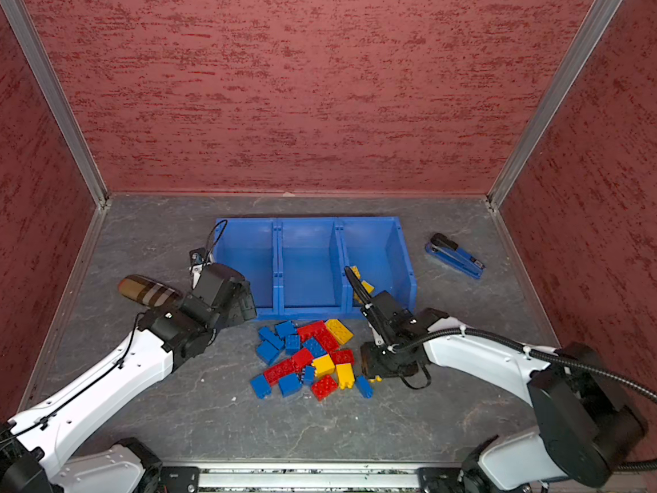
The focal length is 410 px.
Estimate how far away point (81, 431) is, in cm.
45.5
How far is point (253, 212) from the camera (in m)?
1.207
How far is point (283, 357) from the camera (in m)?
0.920
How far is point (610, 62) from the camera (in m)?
0.849
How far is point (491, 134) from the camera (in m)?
1.100
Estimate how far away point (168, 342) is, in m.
0.540
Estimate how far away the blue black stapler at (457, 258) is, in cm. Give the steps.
Edge pixels: (430, 240), (484, 276)
Physical size ≈ 15.9 cm
Apparent size = √((484 - 430)² + (276 - 240)²) = 65 px
Distance = focal length · physical size / apparent size = 410 · 15.9 / 65 = 100.3 cm
